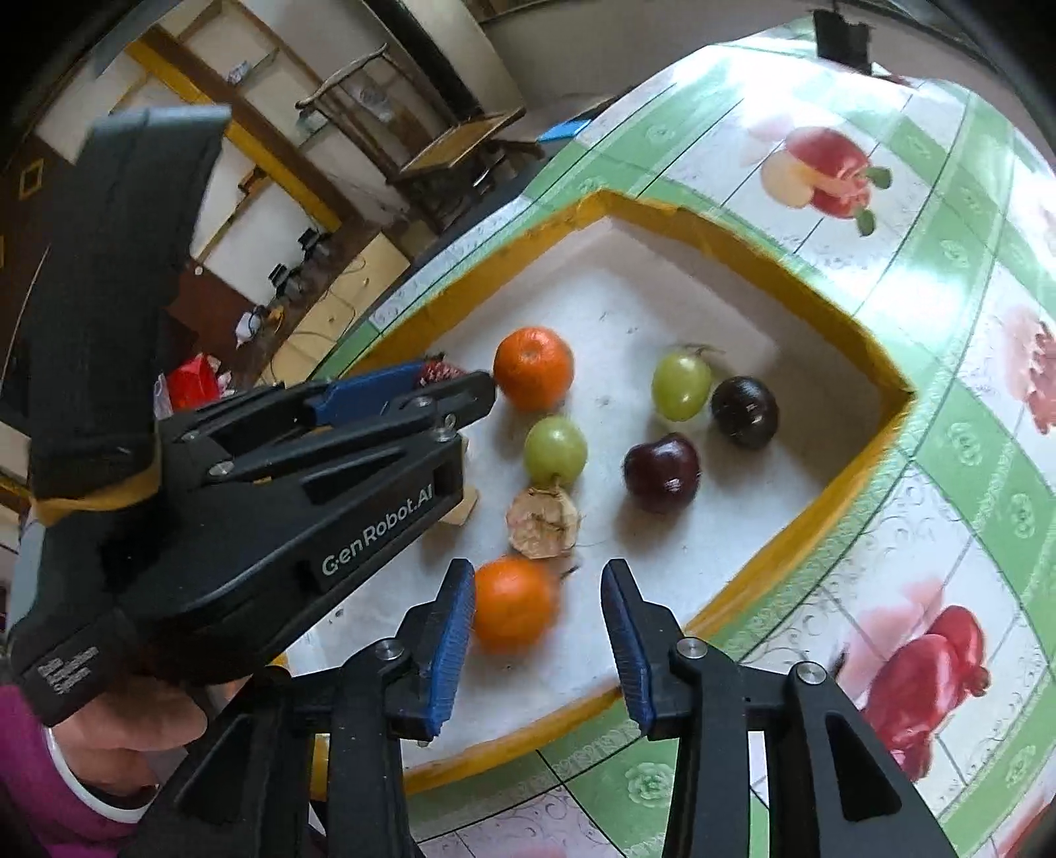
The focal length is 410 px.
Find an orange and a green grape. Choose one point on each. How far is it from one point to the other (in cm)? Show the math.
Orange: pixel (533, 367), depth ≈ 16.4 cm
Green grape: pixel (680, 379), depth ≈ 14.4 cm
Difference in the image plane ≈ 5.6 cm
Depth difference = 16.4 − 14.4 = 2.0 cm
Total distance = √(difference in the image plane² + depth difference²) = √(5.6² + 2.0²) = 5.9 cm
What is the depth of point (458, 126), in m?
1.163
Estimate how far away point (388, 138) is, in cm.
111.6
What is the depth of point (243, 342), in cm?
151.5
